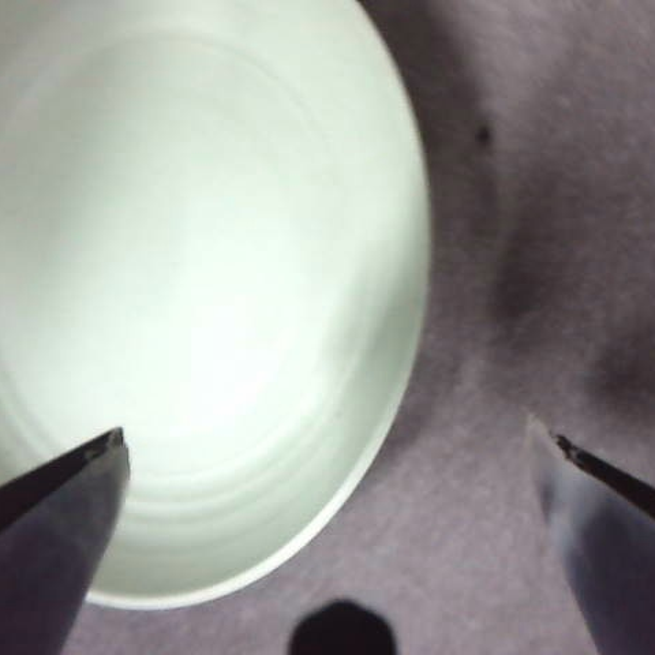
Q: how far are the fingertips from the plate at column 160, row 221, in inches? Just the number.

3.9

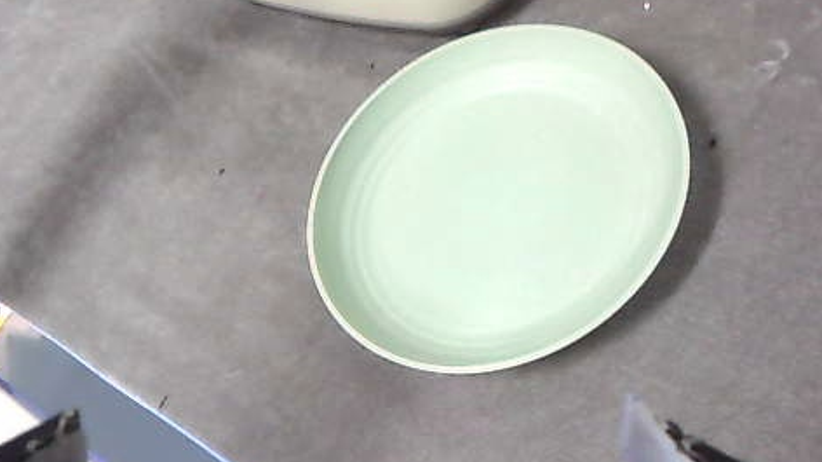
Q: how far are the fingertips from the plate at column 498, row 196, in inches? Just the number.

11.7

